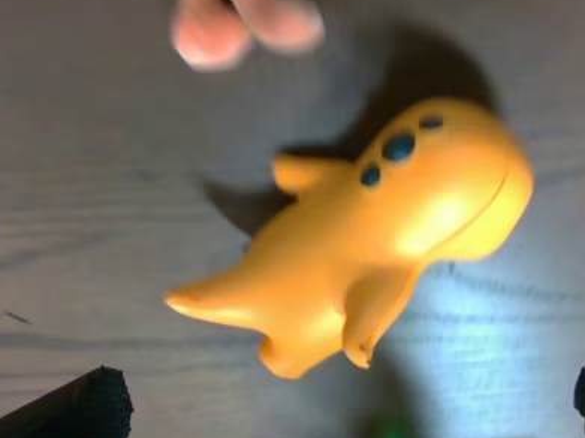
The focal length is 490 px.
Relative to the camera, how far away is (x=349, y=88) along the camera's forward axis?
0.721 feet

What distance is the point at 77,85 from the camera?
0.236 meters

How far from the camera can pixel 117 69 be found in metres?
0.231

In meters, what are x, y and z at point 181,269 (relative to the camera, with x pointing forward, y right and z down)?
(0.264, -0.057, 0.027)

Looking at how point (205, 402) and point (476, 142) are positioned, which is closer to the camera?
point (476, 142)

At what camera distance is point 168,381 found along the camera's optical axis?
0.957 feet

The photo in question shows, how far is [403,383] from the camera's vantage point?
0.274 m

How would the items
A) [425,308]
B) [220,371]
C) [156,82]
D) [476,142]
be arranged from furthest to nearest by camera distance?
[220,371] > [425,308] > [156,82] > [476,142]

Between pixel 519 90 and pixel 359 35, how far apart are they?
0.077 m

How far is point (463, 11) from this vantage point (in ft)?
0.663

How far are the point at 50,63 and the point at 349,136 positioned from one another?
13.9cm

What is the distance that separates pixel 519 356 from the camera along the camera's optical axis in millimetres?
259

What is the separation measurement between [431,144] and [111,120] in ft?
0.501

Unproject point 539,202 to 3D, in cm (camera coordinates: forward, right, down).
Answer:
(22.7, 12.2, -0.8)

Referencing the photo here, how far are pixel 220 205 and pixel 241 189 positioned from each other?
1.4 centimetres

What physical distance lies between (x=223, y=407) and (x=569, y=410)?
0.674ft

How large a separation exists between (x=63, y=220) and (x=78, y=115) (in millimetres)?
56

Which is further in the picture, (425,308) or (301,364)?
(425,308)

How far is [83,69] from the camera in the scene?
0.233 metres

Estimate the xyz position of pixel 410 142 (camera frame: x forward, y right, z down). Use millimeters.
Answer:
(170, 42, -27)

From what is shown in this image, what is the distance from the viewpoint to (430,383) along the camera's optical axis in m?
0.272

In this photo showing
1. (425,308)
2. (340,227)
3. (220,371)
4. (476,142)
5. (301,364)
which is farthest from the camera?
(220,371)

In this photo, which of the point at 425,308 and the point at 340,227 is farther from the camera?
the point at 425,308
